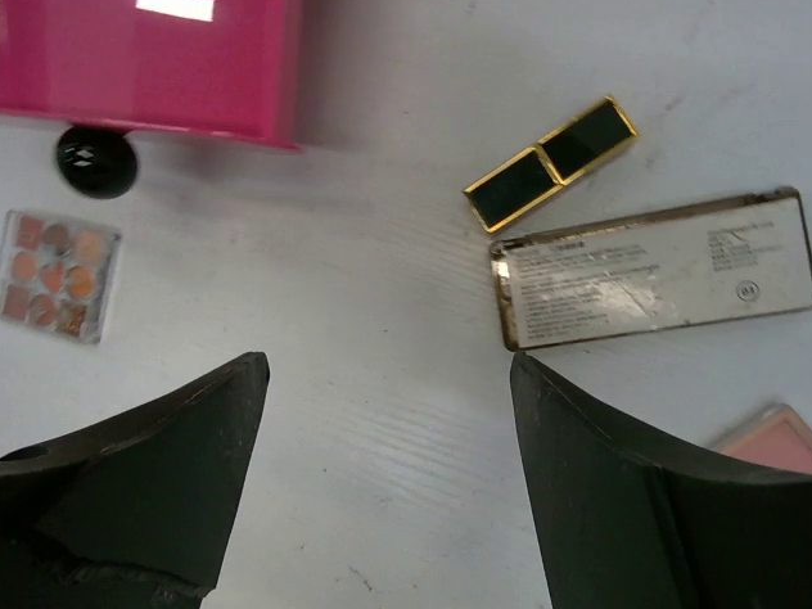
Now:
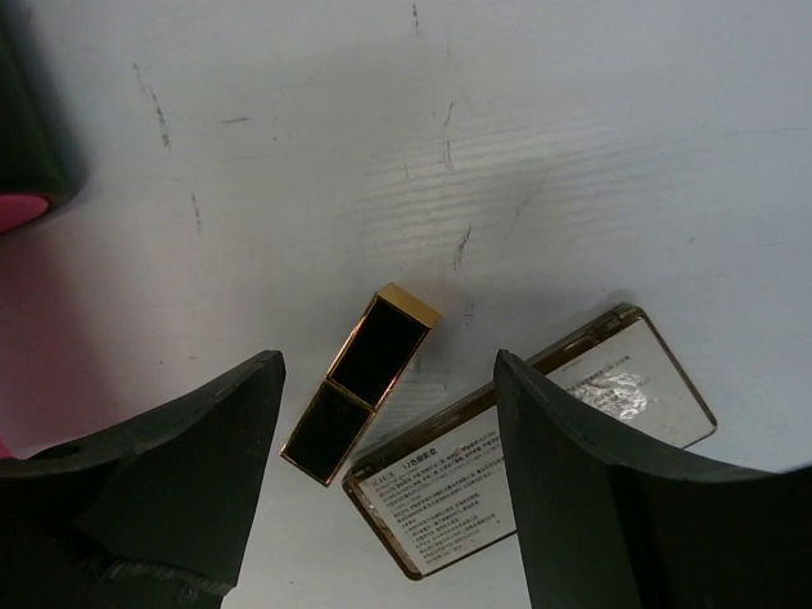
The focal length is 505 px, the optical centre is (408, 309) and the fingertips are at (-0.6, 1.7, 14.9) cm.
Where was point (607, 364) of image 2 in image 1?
[752, 223]
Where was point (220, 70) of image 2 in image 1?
out of view
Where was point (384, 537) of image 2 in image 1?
[502, 305]
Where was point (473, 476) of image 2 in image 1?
[605, 276]
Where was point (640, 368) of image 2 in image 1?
[777, 236]
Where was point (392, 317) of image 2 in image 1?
[610, 117]
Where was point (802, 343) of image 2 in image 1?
out of view
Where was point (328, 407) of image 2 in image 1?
[524, 169]
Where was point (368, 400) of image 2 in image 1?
[559, 174]
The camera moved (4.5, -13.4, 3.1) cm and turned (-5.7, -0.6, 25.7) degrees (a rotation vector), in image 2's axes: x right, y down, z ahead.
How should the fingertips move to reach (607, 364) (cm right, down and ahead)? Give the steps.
Match in image 1: (752, 223)
Lens distortion: small
With the camera's turn undone = (752, 223) rotated by (5.7, 0.6, -25.7) degrees = (687, 21)
Disparity in y = 21 - 364 = -343 px
Pixels from centre = 21 - 309 = -288 px
Depth = (focal length × move down - pixels from centre × move ahead) / disparity = (505 × (-13.4) - (-288) × 3.1) / (-343) = (-6767 - (-892.8)) / (-343) = -5874.2 / (-343) = 17.1 cm
Right of the camera = (x - centre x) × depth / focal length = (607 - 408) × 17.1 / 505 = 6.7 cm
Down from the camera = (y - centre y) × depth / focal length = (364 - 309) × 17.1 / 505 = 1.9 cm
From the fingertips = (right, down, depth) - fingertips = (6.7, 1.9, 17.1) - (-0.6, 1.7, 14.9) = (7.3, 0.2, 2.2) cm
Would closing now pinch that exact spot? no
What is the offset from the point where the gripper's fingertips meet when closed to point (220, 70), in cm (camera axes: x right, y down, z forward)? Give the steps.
Match in image 1: out of view, so can't triangulate
Depth ≈ 18.6 cm
Right of the camera = (x - centre x) × depth / focal length = (220 - 408) × 18.6 / 505 = -6.9 cm
Down from the camera = (y - centre y) × depth / focal length = (70 - 309) × 18.6 / 505 = -8.8 cm
From the fingertips = (right, down, depth) - fingertips = (-6.9, -8.8, 18.6) - (-0.6, 1.7, 14.9) = (-6.3, -10.5, 3.7) cm
Would closing now pinch that exact spot? no
